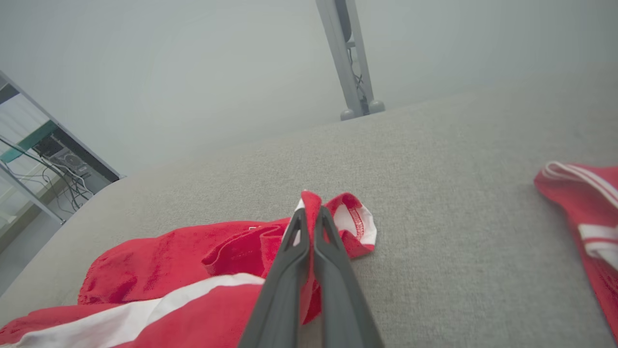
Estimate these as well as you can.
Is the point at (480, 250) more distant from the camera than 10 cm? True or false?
True.
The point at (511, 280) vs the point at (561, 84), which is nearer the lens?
The point at (511, 280).
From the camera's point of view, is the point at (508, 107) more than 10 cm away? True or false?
True.
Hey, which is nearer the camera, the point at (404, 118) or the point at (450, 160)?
The point at (450, 160).
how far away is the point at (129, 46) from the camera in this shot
62.0 cm.
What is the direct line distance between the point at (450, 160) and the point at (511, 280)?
12.2 cm.
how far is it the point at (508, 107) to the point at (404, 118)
11.3 cm.
